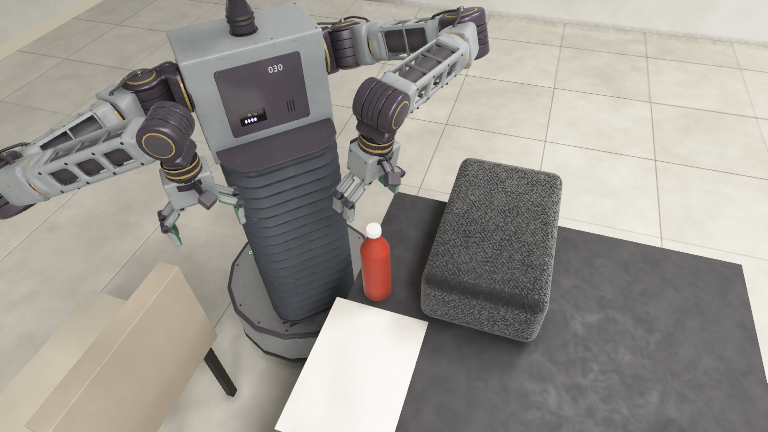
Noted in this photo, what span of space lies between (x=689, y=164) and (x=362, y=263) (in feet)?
7.70

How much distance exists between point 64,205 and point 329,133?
202.9cm

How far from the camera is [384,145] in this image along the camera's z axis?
0.81 meters

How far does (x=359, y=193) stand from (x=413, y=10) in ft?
11.97

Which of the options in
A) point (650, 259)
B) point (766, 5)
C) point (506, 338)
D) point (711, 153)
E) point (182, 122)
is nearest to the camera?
point (182, 122)

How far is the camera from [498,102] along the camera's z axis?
3085 mm

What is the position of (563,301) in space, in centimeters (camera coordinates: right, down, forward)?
(44.6, 21.2, 117.6)

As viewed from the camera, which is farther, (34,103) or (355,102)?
(34,103)

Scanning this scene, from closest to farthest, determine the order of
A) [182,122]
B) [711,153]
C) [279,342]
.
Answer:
[182,122] < [279,342] < [711,153]

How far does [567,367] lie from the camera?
1058mm

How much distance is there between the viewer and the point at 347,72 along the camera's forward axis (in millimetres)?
3396

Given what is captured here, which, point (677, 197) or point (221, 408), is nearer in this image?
point (221, 408)

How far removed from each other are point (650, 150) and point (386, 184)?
2.46 meters

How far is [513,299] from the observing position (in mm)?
1003

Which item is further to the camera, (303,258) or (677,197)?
(677,197)

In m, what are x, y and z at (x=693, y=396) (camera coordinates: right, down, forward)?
(0.658, 0.384, 1.006)

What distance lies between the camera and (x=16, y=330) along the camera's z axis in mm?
2023

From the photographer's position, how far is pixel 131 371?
113.7 centimetres

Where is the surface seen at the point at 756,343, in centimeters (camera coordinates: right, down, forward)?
(85.4, 29.2, 108.5)

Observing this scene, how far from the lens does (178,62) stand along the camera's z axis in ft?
3.43

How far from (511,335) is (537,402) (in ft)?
0.48

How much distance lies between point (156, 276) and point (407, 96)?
83.5cm

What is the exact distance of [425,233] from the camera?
1.34 m
